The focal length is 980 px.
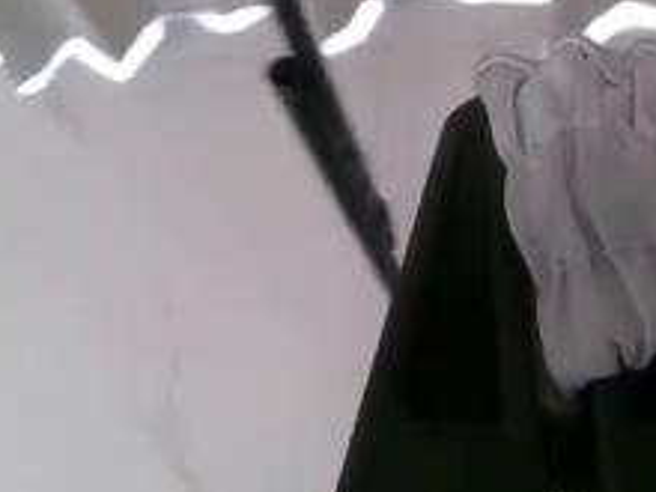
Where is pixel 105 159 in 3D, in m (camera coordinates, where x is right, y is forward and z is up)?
(-0.364, 1.672, 0.148)

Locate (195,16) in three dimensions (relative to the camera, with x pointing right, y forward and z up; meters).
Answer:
(-0.218, 1.641, 0.388)

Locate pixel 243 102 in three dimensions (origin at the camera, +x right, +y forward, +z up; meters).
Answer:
(-0.137, 1.656, 0.244)

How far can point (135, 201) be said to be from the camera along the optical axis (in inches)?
63.42

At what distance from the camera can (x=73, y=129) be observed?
1719mm

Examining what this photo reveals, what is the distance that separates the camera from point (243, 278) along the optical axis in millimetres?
1494

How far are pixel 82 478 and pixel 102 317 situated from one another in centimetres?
24.1

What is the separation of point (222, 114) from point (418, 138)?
0.36 metres

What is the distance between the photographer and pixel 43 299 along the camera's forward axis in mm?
1564

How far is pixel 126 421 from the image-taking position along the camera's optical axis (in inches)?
56.24

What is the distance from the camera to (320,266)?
1.47 m

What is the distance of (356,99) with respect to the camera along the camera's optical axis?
1.59 m

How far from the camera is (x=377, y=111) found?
1572 millimetres

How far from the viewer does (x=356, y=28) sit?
160.9 centimetres
